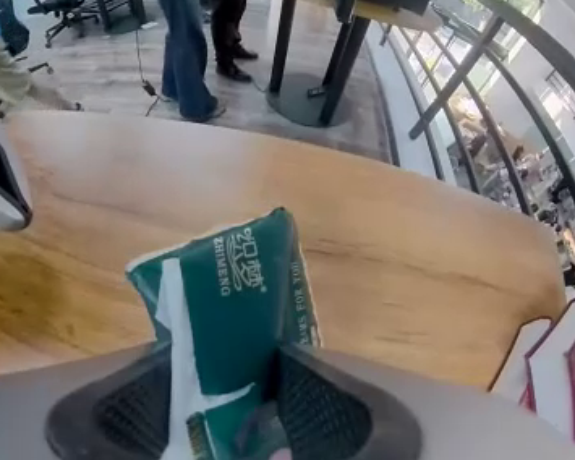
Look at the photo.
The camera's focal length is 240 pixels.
Estimate the distance from the camera to the spot at x=339, y=18. (in inches)
=> 19.5 inches
camera distance: the spot at x=196, y=149 less than the green tissue pack @ x=237, y=303?
=> nope
Checking: how far is the spot at x=93, y=247 from my camera right now? (in inches)
=> 7.7 inches
How far into the scene is the spot at x=209, y=281, counting from the camera? (in inches)
=> 3.9 inches
Which is further off, the spot at x=230, y=303 or the spot at x=57, y=101?
=> the spot at x=57, y=101
Compute the depth of the spot at x=80, y=349 in camera coordinates. (in inches)
=> 6.2 inches
